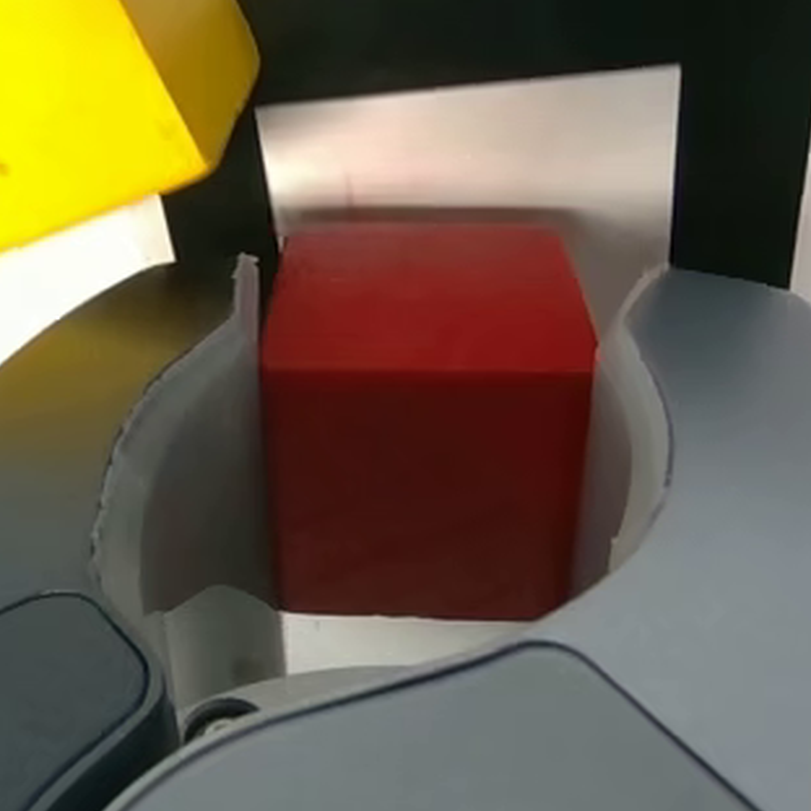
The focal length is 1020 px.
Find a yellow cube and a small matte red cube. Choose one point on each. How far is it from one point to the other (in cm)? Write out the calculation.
Yellow cube: at (27, 48), depth: about 11.4 cm
Small matte red cube: at (427, 347), depth: about 11.7 cm
Gap across the image: about 5.7 cm
Depth gap = 11.7 - 11.4 = 0.3 cm
Distance = sqrt(gap across the image^2 + depth gap^2) = sqrt(5.7^2 + 0.3^2) = 5.7 cm
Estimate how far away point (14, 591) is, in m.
0.077
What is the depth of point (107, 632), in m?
0.073
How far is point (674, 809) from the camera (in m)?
0.053
